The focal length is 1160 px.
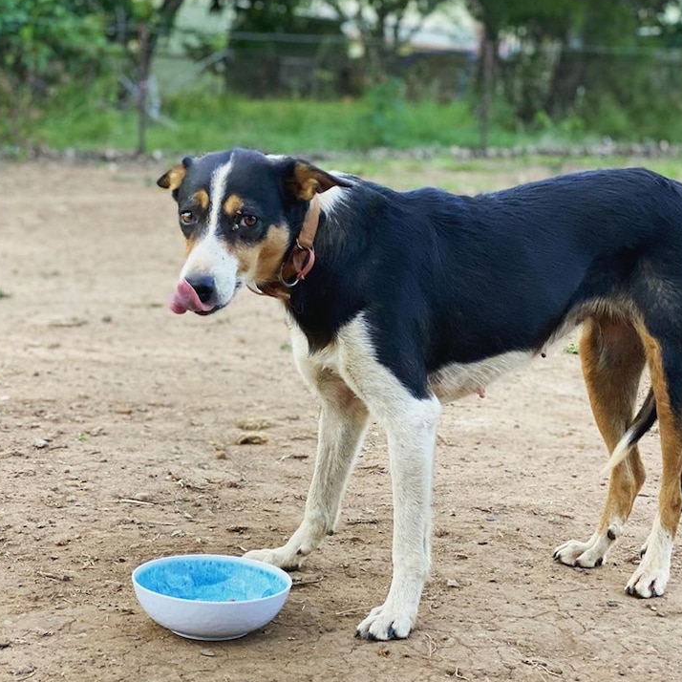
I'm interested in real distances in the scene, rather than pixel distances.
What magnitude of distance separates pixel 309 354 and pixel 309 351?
0.01 meters

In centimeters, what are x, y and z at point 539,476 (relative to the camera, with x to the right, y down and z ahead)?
(90, 61, 525)

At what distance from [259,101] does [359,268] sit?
1733 centimetres

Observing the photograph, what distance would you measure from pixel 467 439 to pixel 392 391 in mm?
2047

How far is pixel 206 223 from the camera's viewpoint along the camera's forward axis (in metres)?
3.58

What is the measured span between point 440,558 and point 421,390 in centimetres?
89

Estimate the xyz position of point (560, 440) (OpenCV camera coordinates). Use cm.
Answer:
(109, 49, 574)

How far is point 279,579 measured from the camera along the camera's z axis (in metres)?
3.72

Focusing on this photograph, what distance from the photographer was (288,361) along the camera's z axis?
6.94 meters

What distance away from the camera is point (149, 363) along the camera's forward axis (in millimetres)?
6774

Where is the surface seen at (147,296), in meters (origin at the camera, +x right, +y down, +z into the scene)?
(-1.42, -0.33, 8.52)

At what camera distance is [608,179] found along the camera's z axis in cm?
430

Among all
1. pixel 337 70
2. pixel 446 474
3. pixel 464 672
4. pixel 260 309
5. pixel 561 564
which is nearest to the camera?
pixel 464 672

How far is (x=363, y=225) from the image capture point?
384cm

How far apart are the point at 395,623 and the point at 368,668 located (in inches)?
8.9

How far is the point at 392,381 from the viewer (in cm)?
372

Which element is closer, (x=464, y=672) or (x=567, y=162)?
(x=464, y=672)

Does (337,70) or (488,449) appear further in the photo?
(337,70)

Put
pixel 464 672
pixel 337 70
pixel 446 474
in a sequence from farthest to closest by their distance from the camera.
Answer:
pixel 337 70
pixel 446 474
pixel 464 672

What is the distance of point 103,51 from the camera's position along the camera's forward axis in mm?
17301

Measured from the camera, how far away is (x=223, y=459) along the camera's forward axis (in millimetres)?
5302

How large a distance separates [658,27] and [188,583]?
23.9 meters
